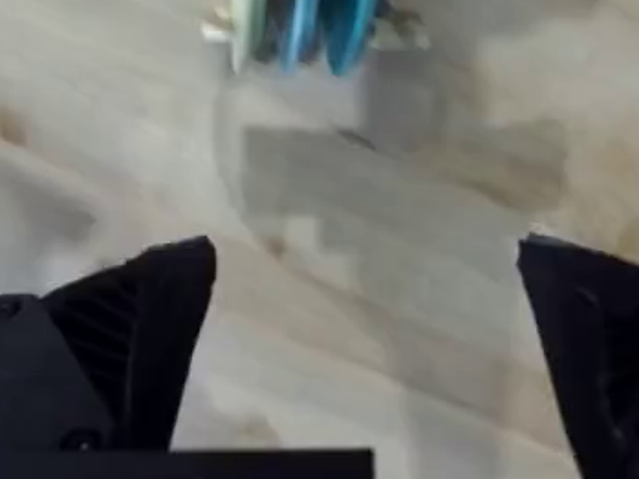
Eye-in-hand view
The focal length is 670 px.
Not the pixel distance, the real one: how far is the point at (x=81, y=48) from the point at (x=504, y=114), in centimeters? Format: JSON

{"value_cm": 25.0}

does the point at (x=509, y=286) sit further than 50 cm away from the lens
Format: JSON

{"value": false}

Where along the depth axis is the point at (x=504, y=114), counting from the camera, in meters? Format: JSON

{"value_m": 0.394}

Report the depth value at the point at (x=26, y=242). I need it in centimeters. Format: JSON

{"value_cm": 41.9}

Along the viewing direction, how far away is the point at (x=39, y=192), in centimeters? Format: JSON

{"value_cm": 41.1}

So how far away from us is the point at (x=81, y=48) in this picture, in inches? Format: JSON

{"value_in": 15.3}

